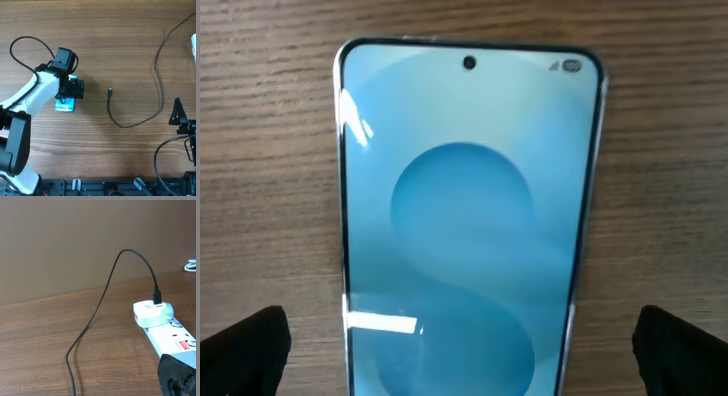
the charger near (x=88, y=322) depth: 44.7 centimetres
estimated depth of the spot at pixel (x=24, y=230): 52.4 centimetres
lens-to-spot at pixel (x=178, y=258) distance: 61.2 centimetres
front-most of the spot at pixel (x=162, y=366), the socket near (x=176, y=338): The spot at pixel (x=162, y=366)
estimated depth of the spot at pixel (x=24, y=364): 34.9 centimetres
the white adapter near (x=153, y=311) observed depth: 35.1 centimetres
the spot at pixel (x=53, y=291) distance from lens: 62.5 centimetres
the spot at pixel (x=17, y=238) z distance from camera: 53.3 centimetres
